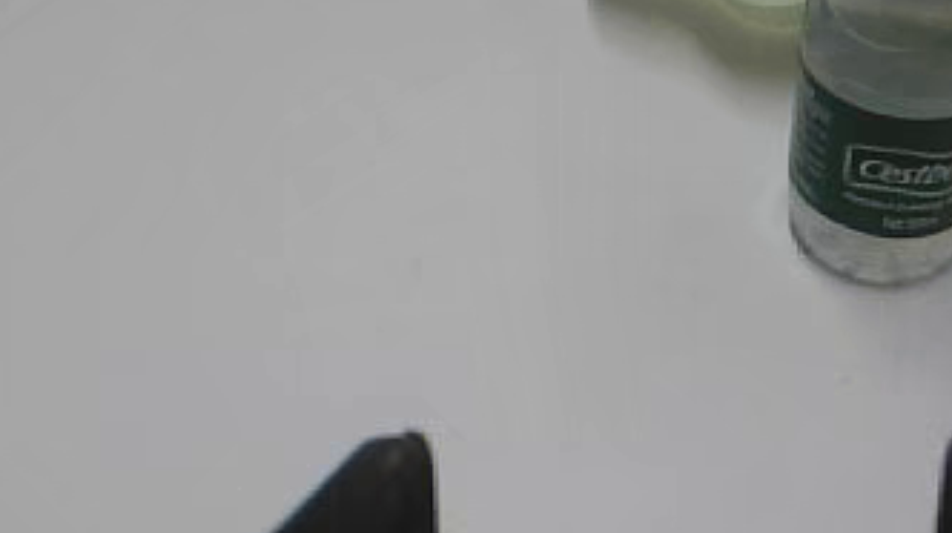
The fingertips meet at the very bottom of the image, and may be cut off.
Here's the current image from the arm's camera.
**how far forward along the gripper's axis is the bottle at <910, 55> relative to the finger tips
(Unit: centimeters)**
Approx. 26.1 cm

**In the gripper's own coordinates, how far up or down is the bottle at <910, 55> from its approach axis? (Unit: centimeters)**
3.7 cm down

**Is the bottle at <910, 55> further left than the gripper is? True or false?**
False

